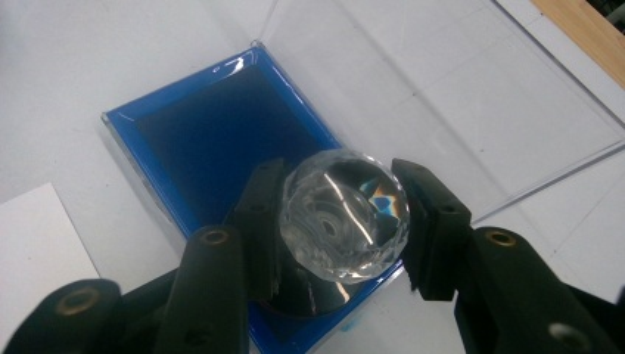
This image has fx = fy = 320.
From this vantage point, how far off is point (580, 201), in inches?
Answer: Somewhere near 7.6 in.
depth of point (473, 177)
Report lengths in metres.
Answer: Depth: 0.186 m.
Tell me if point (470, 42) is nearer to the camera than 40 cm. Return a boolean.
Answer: True
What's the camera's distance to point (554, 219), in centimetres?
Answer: Around 18.6 cm.
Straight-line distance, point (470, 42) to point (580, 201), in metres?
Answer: Looks like 0.126 m.
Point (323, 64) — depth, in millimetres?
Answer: About 194 mm.
